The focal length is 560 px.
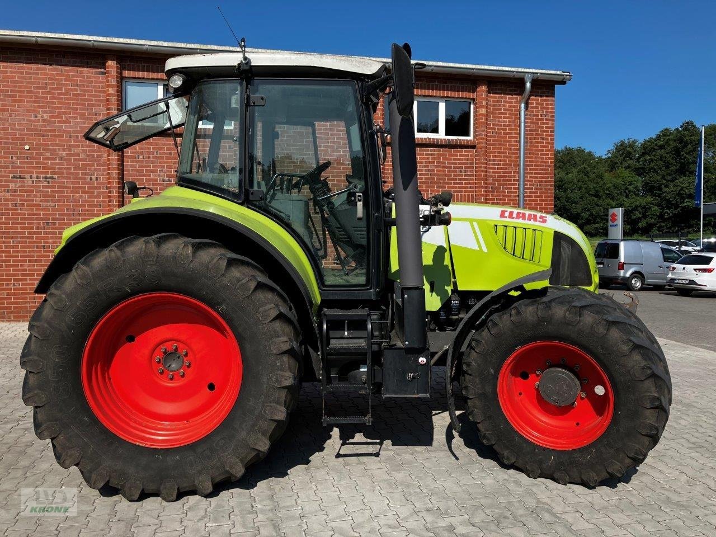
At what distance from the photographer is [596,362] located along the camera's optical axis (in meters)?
3.35

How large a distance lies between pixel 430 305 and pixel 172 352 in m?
1.80

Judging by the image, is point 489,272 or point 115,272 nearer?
point 115,272

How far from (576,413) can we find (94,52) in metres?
9.30

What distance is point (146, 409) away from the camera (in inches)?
135

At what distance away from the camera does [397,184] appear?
3488 millimetres

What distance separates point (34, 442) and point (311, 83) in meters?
3.30

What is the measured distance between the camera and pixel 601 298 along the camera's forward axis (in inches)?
139

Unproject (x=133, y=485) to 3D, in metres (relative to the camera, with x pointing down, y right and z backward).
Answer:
(1.22, -1.26, -3.13)

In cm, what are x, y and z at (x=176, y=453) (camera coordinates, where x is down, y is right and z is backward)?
(105, -104, -318)

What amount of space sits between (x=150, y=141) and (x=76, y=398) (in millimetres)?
7412

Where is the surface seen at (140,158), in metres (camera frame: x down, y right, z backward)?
(-1.90, -3.76, -9.61)

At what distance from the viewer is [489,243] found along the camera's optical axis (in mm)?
4098

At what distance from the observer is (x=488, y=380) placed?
3.51 meters

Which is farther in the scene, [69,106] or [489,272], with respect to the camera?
[69,106]

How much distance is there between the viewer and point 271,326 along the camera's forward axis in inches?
125

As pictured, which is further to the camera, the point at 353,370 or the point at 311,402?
the point at 311,402

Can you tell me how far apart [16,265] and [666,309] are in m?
13.5

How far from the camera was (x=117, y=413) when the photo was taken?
10.9 feet

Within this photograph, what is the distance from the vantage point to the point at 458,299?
4.13 meters

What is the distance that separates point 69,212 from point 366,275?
24.6 feet

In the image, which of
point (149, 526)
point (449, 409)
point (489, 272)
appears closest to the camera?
point (149, 526)

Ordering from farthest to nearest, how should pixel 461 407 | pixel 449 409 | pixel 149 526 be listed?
pixel 461 407 > pixel 449 409 > pixel 149 526
